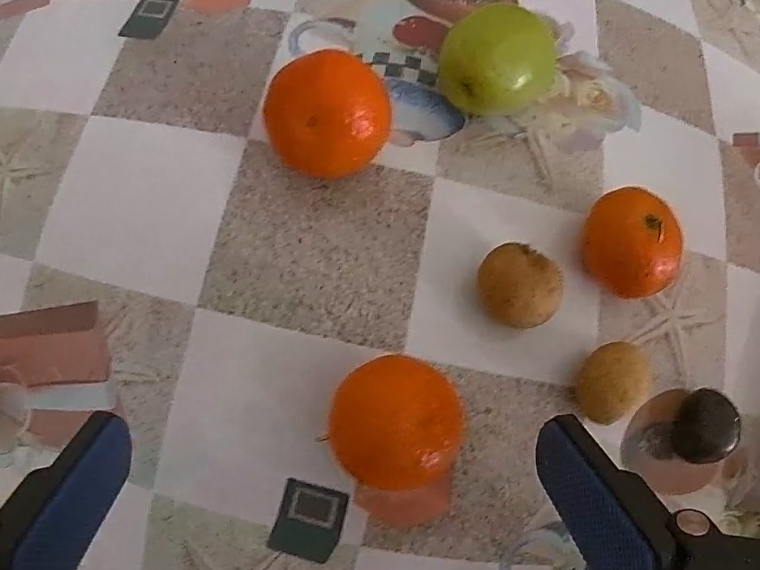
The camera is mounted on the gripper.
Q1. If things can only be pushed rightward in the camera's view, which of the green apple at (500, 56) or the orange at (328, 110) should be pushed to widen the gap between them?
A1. the green apple

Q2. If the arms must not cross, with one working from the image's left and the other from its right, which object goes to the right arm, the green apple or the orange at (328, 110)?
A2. the green apple

